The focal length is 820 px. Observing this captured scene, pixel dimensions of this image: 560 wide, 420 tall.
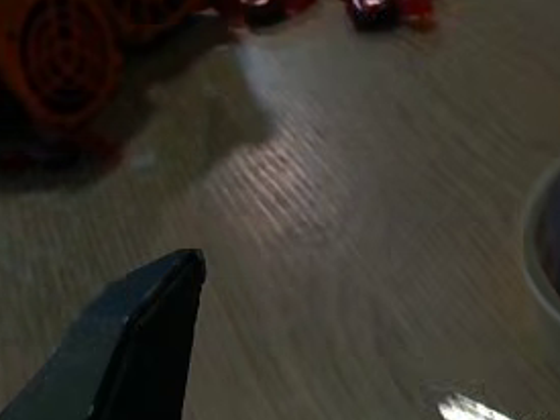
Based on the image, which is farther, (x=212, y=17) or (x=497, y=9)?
(x=212, y=17)

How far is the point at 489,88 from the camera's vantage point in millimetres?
275

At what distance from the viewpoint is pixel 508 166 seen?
0.784ft

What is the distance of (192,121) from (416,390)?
0.179 metres

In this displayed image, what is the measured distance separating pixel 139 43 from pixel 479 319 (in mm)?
259

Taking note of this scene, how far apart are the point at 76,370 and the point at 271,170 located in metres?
0.205

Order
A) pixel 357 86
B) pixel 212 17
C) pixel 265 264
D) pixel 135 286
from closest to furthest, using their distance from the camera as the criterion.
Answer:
pixel 135 286 < pixel 265 264 < pixel 357 86 < pixel 212 17

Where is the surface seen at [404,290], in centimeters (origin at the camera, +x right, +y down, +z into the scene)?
(3.3, 2.1, 21.3)

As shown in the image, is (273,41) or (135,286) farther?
(273,41)

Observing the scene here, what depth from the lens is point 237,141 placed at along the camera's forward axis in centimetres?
30.7

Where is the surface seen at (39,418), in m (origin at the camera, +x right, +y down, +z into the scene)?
(-0.021, 0.019, 0.075)

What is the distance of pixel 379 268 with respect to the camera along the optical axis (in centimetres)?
22.3

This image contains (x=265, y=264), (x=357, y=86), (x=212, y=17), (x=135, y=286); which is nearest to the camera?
(x=135, y=286)

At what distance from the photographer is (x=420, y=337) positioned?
19.8cm

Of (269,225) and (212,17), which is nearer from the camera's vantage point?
(269,225)

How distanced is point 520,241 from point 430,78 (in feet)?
0.419

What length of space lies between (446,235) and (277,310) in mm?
52

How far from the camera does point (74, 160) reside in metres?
0.339

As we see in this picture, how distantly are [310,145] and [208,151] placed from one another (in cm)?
4.4

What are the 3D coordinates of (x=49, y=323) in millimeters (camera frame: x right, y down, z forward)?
(-70, 35, 260)

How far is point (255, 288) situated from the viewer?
236 mm

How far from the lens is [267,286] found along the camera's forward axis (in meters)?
0.235

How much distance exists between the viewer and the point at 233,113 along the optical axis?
0.326 metres
